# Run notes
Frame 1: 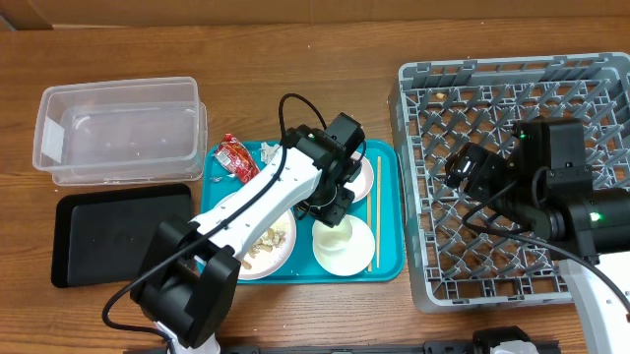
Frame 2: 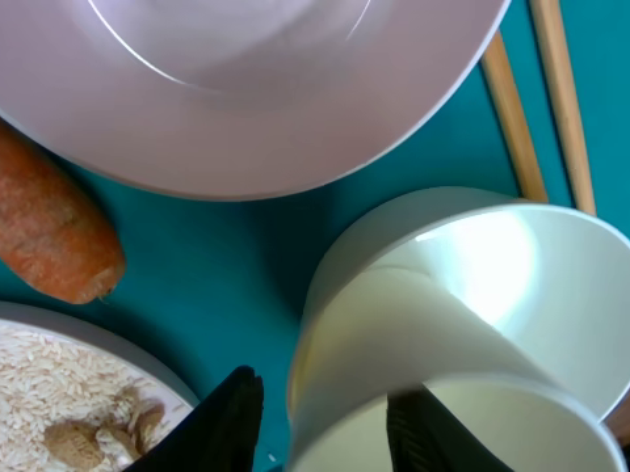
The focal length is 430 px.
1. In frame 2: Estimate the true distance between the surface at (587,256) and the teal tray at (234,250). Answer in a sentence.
Going straight from the surface at (587,256) to the teal tray at (234,250) covers 12.1 centimeters.
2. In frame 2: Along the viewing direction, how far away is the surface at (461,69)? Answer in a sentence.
Seen from the camera, the surface at (461,69) lies at a depth of 8.8 centimeters.
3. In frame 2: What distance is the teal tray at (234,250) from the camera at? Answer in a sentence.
Measured from the camera, the teal tray at (234,250) is 15.4 centimeters away.
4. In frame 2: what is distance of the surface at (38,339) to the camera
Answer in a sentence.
The surface at (38,339) appears at a camera distance of 14.8 centimeters.
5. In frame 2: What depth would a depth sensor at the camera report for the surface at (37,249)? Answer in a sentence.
The surface at (37,249) sits 11.9 centimeters from the camera.
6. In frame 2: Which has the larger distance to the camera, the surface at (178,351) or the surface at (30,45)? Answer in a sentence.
Between the surface at (30,45) and the surface at (178,351), the one that lies farther from the camera is the surface at (178,351).
